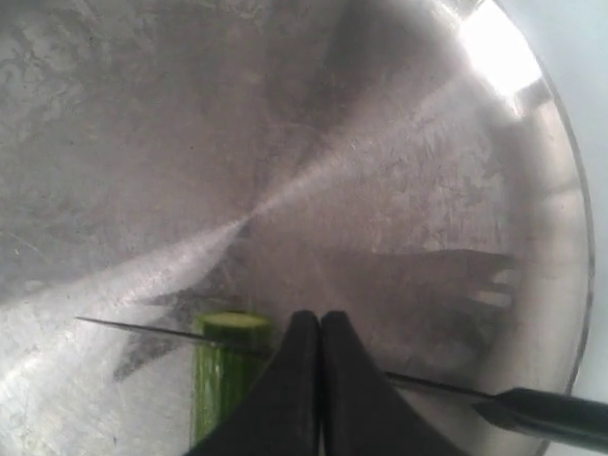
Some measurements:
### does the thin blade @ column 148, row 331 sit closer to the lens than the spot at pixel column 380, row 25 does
yes

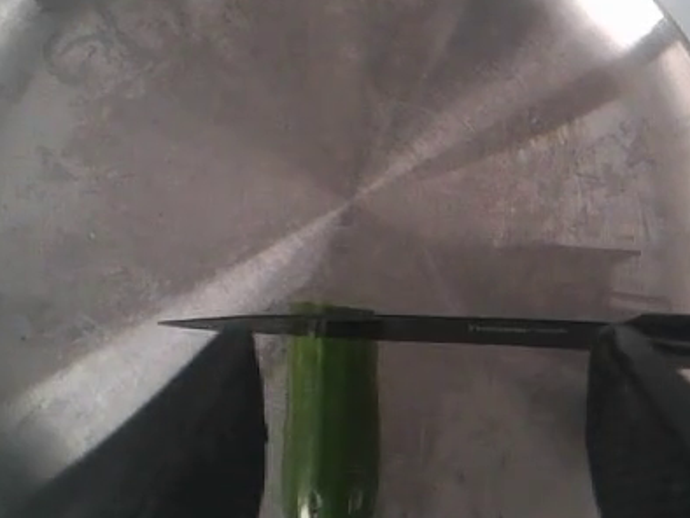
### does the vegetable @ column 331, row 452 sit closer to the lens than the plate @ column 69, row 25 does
yes

